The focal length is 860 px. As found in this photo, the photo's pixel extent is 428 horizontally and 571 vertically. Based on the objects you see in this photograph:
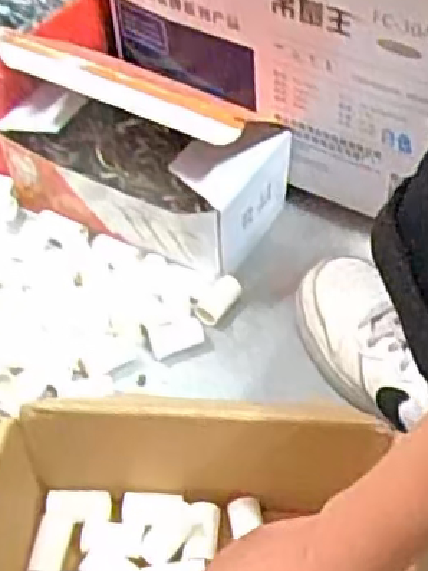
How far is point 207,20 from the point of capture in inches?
23.69

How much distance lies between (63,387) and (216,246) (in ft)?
0.473

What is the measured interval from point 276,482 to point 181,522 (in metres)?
0.059

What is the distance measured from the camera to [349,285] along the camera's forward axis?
0.571m

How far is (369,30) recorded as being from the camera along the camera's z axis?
0.536m

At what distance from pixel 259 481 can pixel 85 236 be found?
0.817ft

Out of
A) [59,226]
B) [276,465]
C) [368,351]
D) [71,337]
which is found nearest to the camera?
[276,465]

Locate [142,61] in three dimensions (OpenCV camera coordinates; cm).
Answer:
(-5.2, -16.7, 65.6)

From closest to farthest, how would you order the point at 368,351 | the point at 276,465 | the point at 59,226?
the point at 276,465, the point at 368,351, the point at 59,226

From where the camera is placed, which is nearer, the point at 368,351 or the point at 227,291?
the point at 368,351

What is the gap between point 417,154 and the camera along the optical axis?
0.578m

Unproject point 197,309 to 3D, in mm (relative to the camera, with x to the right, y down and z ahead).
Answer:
(-11, 18, 616)

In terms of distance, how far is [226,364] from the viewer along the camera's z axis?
586mm

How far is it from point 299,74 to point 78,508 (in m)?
0.316

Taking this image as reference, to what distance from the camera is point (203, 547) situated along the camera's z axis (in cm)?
48.5

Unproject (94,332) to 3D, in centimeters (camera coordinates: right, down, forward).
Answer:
(-8.1, 3.3, 59.9)

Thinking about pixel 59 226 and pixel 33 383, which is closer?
pixel 33 383

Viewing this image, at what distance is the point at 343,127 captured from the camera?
598mm

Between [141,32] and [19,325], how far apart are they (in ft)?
0.757

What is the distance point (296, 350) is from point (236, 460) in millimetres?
126

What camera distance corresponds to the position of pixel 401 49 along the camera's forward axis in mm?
532

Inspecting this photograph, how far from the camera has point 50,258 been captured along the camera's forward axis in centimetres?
64.0
